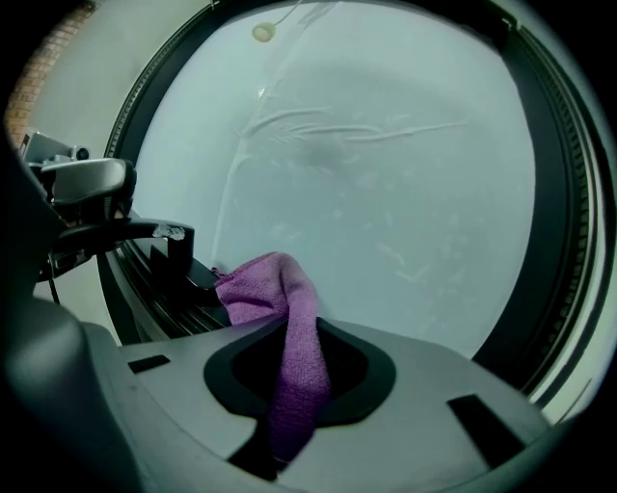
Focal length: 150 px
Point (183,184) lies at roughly 16.7cm from the camera.
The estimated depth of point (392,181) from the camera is 11.4cm.
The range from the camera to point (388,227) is 12.1cm.
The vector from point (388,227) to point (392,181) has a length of 4.2cm.
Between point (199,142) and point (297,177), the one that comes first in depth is point (297,177).
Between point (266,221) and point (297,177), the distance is 5.4cm.
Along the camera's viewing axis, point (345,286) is 13.6cm out.
